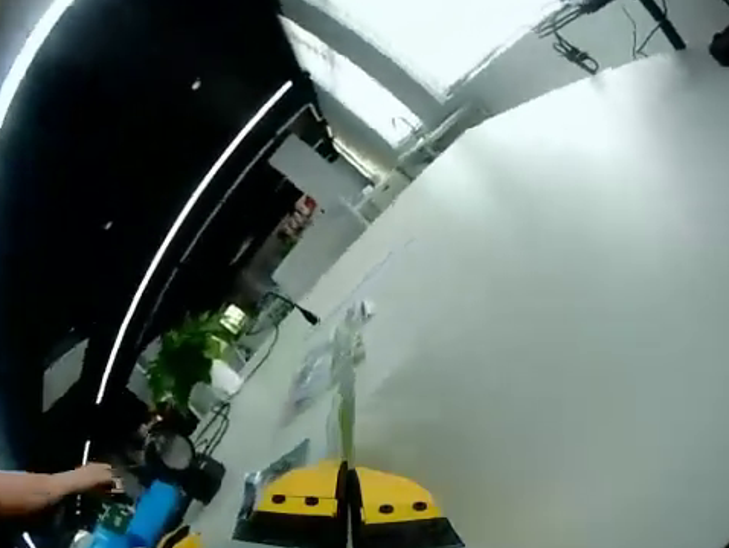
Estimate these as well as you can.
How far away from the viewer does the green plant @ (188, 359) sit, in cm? approximately 85.1 cm
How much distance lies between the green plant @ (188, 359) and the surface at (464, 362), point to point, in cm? approximately 91.4 cm
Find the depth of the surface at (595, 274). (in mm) approximately 141 mm
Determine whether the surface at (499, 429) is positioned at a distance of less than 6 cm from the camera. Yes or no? no
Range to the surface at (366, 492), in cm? approximately 7.9 cm
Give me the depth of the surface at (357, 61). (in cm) approximately 219.8 cm
